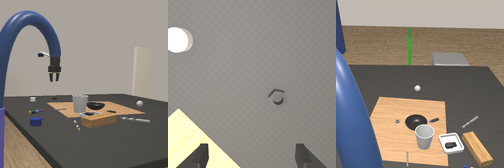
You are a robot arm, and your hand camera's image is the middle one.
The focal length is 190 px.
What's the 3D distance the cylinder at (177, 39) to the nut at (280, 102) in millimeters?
In the real scene, the cylinder at (177, 39) and the nut at (280, 102) are separated by 173 millimeters, point to point.

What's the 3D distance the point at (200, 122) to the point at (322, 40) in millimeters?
In the real scene, the point at (200, 122) and the point at (322, 40) are separated by 229 millimeters, point to point.

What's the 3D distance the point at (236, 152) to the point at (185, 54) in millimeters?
In the real scene, the point at (236, 152) and the point at (185, 54) are separated by 181 millimeters, point to point.

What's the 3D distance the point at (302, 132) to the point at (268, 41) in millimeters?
In the real scene, the point at (302, 132) and the point at (268, 41) are separated by 158 millimeters, point to point.

